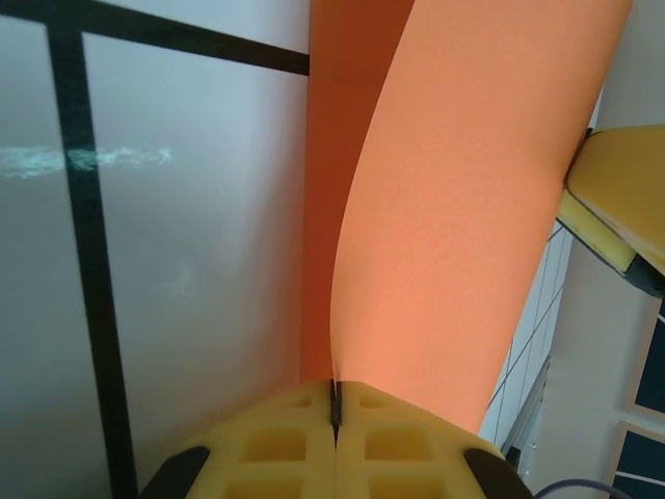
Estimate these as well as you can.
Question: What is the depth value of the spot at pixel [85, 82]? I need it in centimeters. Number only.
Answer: 5

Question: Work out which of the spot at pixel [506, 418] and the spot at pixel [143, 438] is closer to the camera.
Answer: spot at pixel [143, 438]

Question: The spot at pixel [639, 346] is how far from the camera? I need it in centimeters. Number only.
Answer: 55

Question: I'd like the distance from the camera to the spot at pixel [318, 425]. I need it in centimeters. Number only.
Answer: 7

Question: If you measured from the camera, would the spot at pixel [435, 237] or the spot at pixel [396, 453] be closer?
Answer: spot at pixel [396, 453]

